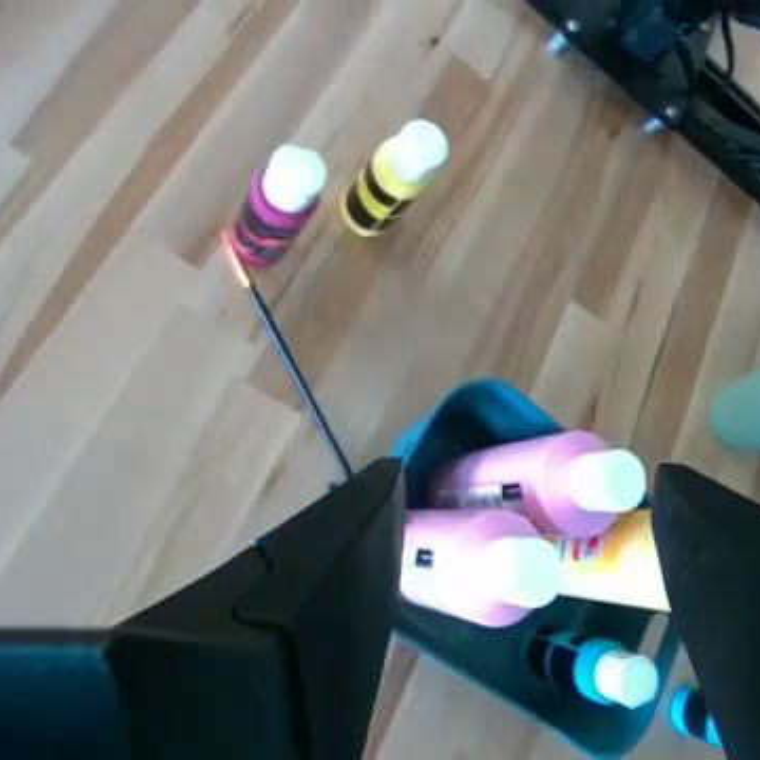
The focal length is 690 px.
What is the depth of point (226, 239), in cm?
40.1
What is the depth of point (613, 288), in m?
0.532
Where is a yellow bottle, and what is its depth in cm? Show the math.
Position in the image: (414, 150)
Edges: (372, 158), (415, 196)
Size in the image = sqrt((415 - 372)^2 + (196 - 158)^2) = 57 px
True size: about 3.1 cm
Distance = focal length * true size / size in the image = 690 * 3.1 / 57 = 37.5 cm
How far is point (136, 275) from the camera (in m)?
0.375
